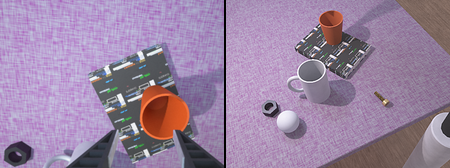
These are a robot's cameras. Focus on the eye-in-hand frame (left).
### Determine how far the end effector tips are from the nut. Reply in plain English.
Straight-line range from the fingertips to the nut: 13.0 inches.

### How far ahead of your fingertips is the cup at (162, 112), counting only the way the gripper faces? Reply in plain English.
The axial distance from the jaws to the cup at (162, 112) is 6.3 inches.

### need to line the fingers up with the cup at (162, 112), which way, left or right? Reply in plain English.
To line up with the cup at (162, 112), the gripper must shift right.

